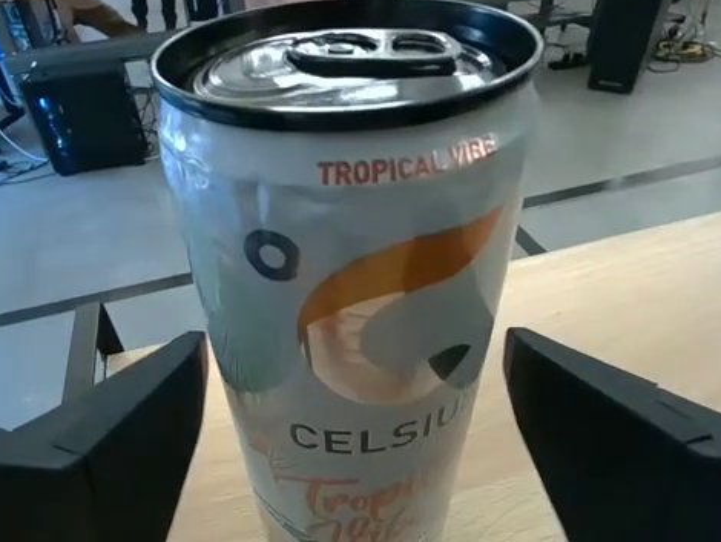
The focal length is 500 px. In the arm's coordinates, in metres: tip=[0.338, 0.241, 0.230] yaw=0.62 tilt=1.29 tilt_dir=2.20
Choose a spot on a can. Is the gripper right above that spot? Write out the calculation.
Can: at (379, 320)
Spot straight below the gripper: below the picture
Gap right in the picture ≈ 0.002 m
Gap up in the picture ≈ -0.019 m (as if seen from straight overhead; perspective puts the point's pixel above the landing spot)
Picture right, in the arm's axes = (cos(yaw), sin(yaw)) = (cos(0.62), sin(0.62)) = (0.814, 0.581)
Picture up, in the arm's axes = (-sin(yaw), cos(yaw)) = (-0.581, 0.814)
Move = gap right × picture right + gap up × picture up = 0.002 × (0.814, 0.581) + (-0.019) × (-0.581, 0.814) = (0.013, -0.014) m
Target = tip + move = (0.338, 0.241) + (0.013, -0.014) = (0.351, 0.227) m
Distance to move = √(0.013² + (-0.014)²) = 0.019 m
Lined up (within 0.02 m)? 0.019 < 0.02, so yes
